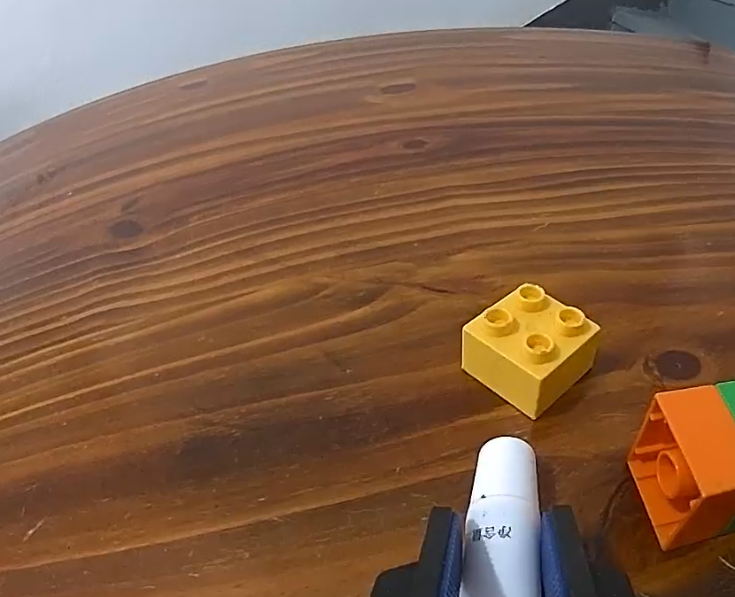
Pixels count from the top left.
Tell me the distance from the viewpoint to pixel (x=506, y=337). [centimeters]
15.8
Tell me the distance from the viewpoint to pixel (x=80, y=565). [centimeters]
13.7
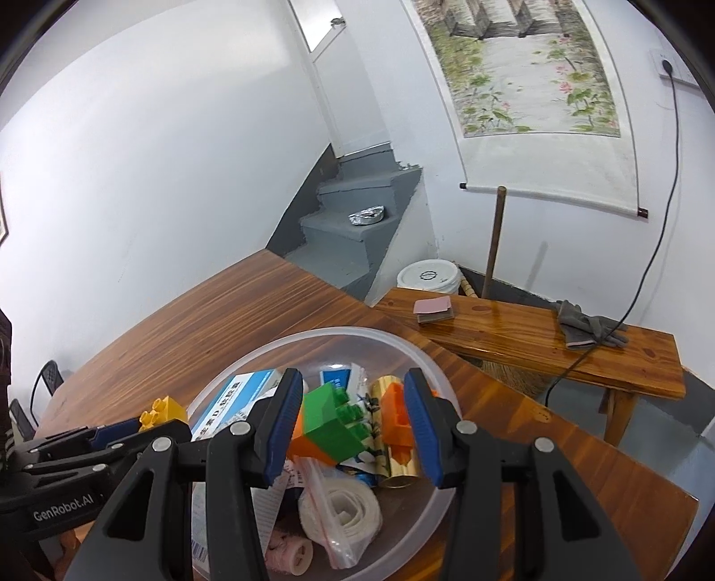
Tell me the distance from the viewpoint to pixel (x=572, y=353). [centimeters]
48.5
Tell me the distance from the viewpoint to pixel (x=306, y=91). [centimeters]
162.8
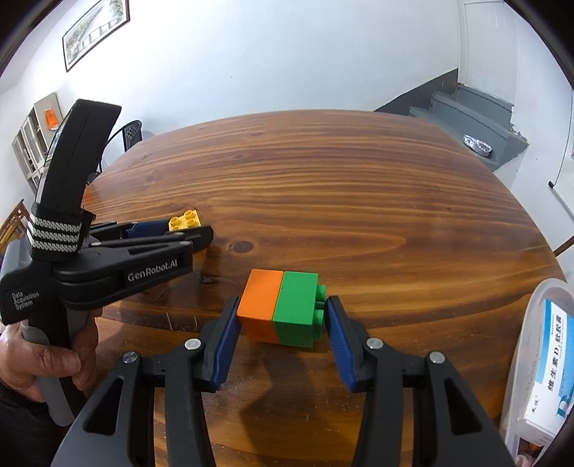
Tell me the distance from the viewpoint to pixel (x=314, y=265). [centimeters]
17.1
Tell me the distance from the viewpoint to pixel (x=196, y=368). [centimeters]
6.5
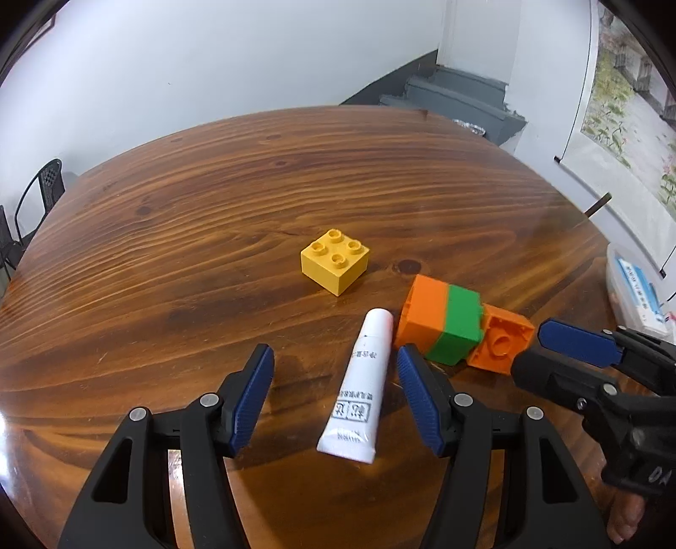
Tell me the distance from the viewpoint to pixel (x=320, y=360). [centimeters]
13.5
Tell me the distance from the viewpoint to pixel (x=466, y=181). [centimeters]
28.5
